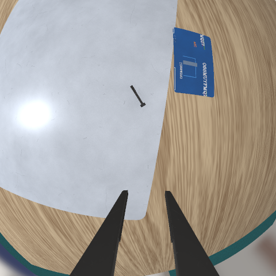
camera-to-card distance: 5.1 in
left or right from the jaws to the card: right
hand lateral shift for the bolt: 0.3 in left
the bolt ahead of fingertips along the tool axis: 2.4 in
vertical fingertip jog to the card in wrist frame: 4.2 in up
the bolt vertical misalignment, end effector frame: 2.5 in up
